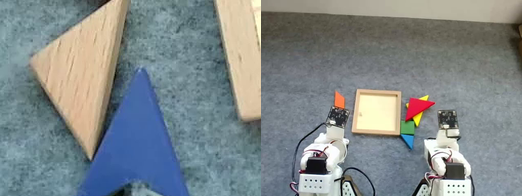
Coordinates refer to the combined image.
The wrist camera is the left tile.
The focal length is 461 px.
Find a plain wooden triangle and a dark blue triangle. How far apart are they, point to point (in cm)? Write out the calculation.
Plain wooden triangle: at (82, 73), depth ≈ 13.1 cm
Dark blue triangle: at (135, 145), depth ≈ 12.8 cm
Gap across the image ≈ 2.5 cm
Depth gap = 13.1 - 12.8 = 0.3 cm
Distance = √(gap across the image² + depth gap²) = √(2.5² + 0.3²) = 2.5 cm
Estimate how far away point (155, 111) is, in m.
0.129
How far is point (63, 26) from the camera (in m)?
0.142
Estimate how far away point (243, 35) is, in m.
0.127
